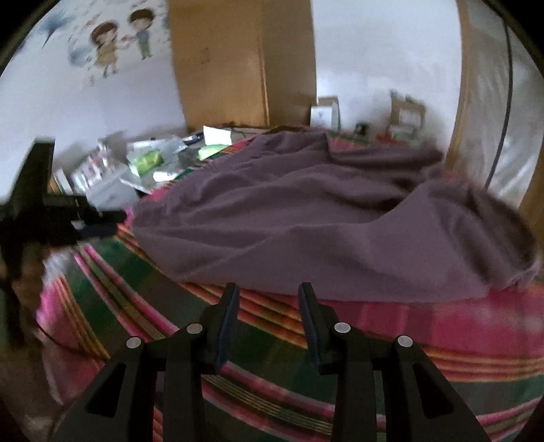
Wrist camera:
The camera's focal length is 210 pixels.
Prompt: Can you tell how far point (252, 120) is from the camera, in mm?
Response: Around 1011 mm.

Prompt: Does the camera see point (304, 54) at a greater distance than point (126, 314)? (yes/no)
Response: Yes.

Prompt: Which is farther away in this picture, point (253, 62) or point (273, 245)?
Response: Point (253, 62).

